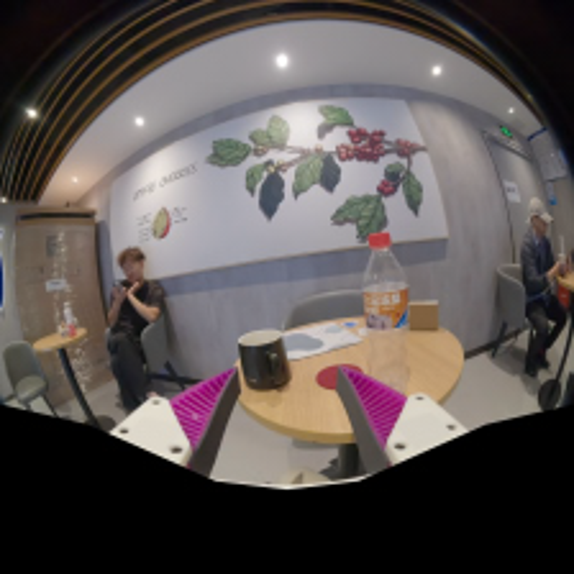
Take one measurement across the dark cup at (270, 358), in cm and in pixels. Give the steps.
Physical size ≈ 8.5 cm
Endpoints: (243, 363), (286, 356)
Size in pixels = √((286 − 243)² + (363 − 356)²) = 44 px
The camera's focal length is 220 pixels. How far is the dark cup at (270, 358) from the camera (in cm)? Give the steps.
Distance = focal length × physical size ÷ size in pixels = 220 × 8.5 ÷ 44 = 42.5 cm
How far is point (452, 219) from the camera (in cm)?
132.8
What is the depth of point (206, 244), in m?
1.62
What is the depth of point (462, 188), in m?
1.26
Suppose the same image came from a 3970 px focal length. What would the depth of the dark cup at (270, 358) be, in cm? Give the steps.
Distance = focal length × physical size ÷ size in pixels = 3970 × 8.5 ÷ 44 = 766.9 cm
